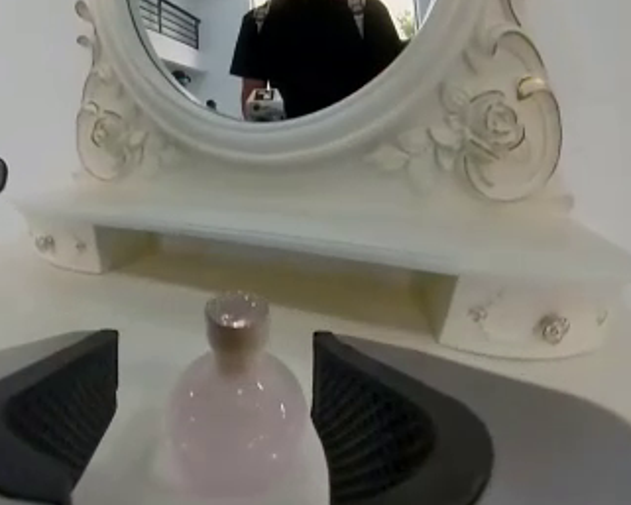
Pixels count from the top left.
Query: distance from camera to point (122,138)? A rough figure will do.
Result: 13 inches
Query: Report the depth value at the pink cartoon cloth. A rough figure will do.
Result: pink cartoon cloth not found
Query: Where in the image do you see the bottle, and how far from the camera (in inches)?
Result: (238,425), 6 inches
Query: What's the camera's distance to point (173,128)? A rough figure will do.
Result: 13 inches
